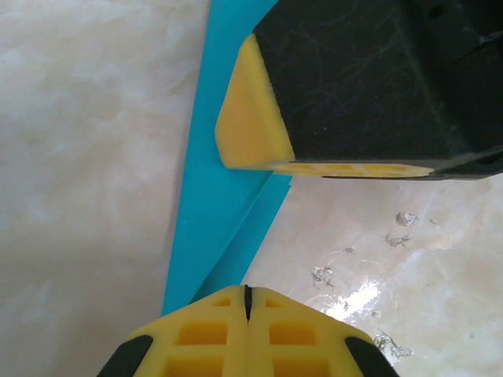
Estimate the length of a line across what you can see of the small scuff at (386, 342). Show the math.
True size ≈ 1.4 cm
Edge pixels: (378, 334), (401, 357)
Size in pixels = √((401 − 378)² + (357 − 334)²) = 33 px
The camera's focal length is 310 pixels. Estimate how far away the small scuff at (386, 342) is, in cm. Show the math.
Distance from the camera = focal length × true size / size in pixels = 310 × 1.4 / 33 = 13.2 cm
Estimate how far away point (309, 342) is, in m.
0.072
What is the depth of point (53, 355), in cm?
10.8
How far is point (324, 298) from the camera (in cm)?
12.7
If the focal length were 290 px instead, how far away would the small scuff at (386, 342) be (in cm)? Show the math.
Distance from the camera = focal length × true size / size in pixels = 290 × 1.4 / 33 = 12.3 cm
